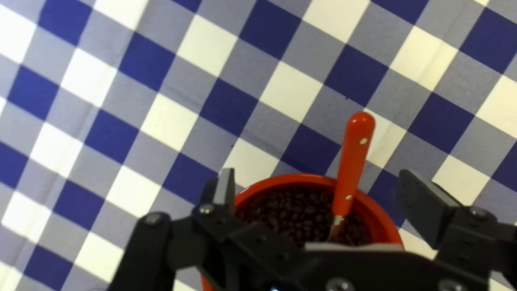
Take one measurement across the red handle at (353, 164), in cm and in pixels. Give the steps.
True size ~ 1.6 cm
Edges: (340, 160), (363, 167)
Size in the image = sqrt((363 - 340)**2 + (167 - 160)**2) = 24 px
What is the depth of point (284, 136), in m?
0.286
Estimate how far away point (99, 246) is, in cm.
31.9
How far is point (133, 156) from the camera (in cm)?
30.0
